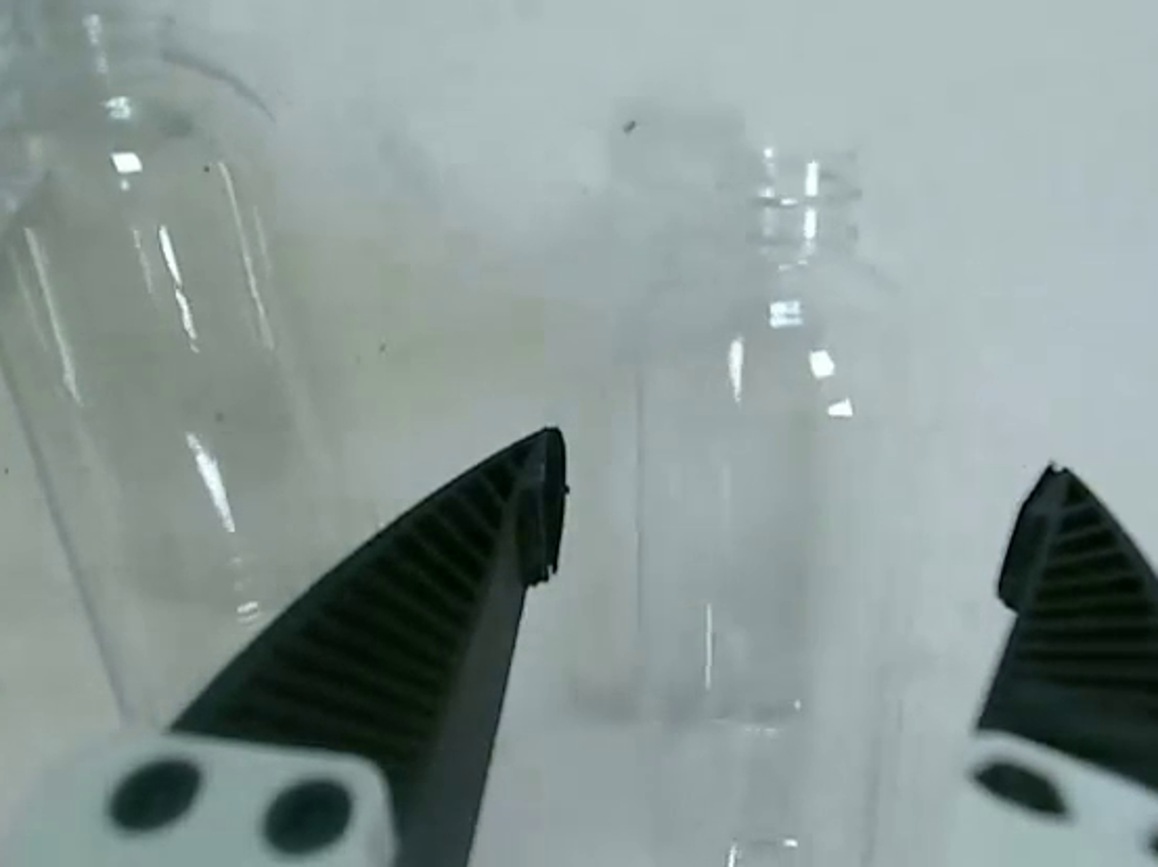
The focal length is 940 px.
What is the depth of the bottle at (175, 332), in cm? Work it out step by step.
Real size ≈ 4.6 cm
Edges: (4, 367), (281, 312)
Apparent size = √((281 − 4)² + (367 − 312)²) = 282 px
Distance = focal length × real size / apparent size = 940 × 4.6 / 282 = 15.3 cm
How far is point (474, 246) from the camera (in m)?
0.154
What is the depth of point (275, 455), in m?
0.161
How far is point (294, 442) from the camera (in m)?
0.160
